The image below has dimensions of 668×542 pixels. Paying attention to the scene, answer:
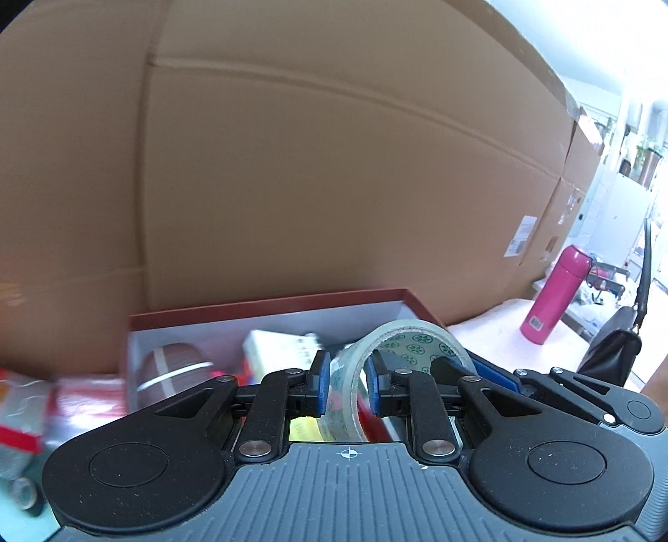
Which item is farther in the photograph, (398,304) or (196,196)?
(398,304)

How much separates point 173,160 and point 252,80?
0.261 feet

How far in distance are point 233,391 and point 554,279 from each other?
0.554 metres

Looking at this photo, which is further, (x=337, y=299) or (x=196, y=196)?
(x=337, y=299)

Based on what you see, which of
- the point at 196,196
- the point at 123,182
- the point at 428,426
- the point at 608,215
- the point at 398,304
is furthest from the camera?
the point at 608,215

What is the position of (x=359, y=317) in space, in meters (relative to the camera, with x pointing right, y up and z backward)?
(0.013, -0.036, -0.334)

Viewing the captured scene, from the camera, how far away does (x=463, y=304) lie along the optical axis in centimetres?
54.6

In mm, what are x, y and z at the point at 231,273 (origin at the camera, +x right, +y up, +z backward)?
(-103, 9, -266)

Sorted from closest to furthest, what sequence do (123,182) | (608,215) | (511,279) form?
(123,182)
(511,279)
(608,215)

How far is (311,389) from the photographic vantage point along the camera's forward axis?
3.77 inches

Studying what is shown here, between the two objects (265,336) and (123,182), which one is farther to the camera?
(265,336)

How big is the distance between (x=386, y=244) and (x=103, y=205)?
28.3 centimetres

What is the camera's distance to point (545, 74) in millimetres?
319

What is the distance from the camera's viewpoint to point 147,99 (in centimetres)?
14.7

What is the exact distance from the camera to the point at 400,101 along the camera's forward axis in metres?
0.247

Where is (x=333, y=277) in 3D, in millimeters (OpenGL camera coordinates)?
(-15, 7, -334)

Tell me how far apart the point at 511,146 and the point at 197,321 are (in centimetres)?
43.9

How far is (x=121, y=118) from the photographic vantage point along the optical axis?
14.5cm

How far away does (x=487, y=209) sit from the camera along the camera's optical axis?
41.4cm

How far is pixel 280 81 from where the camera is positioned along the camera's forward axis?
0.189m

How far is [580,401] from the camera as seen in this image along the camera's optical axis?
0.397 feet

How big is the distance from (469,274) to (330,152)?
34.4 centimetres

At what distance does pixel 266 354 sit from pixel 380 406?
166 millimetres
